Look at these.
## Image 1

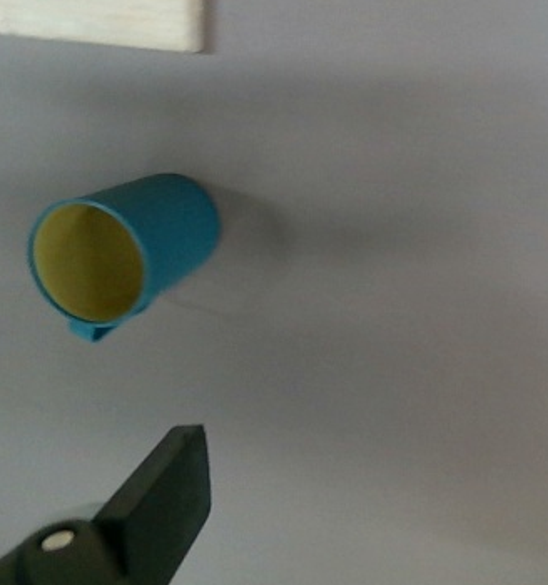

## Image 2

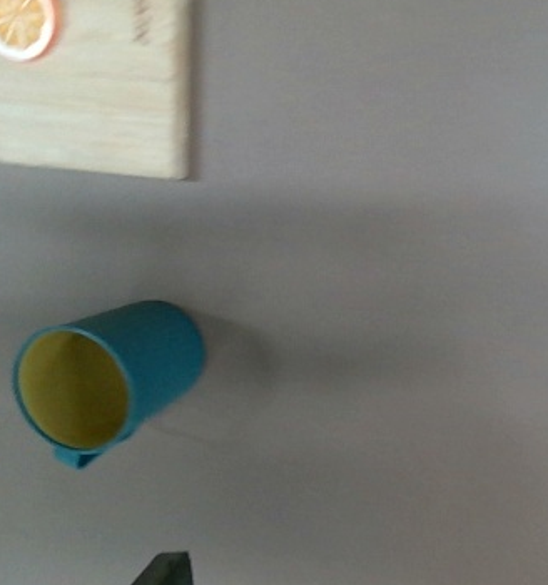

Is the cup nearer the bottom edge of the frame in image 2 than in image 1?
yes

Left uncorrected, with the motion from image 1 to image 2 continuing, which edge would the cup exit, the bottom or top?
bottom

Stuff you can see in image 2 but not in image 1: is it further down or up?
up

